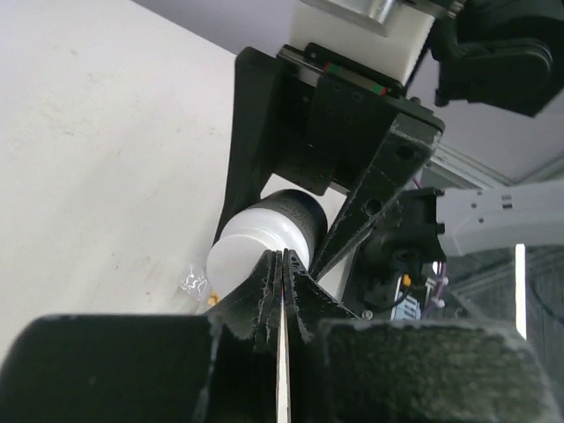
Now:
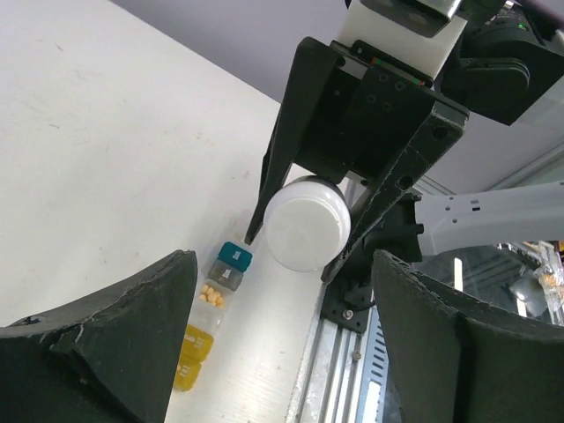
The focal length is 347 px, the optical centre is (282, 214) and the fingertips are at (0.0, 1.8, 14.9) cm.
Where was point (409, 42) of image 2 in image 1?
[366, 43]
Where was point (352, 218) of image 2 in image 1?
[320, 240]
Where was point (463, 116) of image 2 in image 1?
[434, 131]
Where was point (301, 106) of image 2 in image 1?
[248, 126]
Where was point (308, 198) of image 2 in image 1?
[246, 234]
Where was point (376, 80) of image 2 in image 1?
[330, 90]
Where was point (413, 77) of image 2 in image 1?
[375, 84]
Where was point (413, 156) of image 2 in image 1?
[378, 178]
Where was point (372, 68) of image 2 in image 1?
[323, 77]
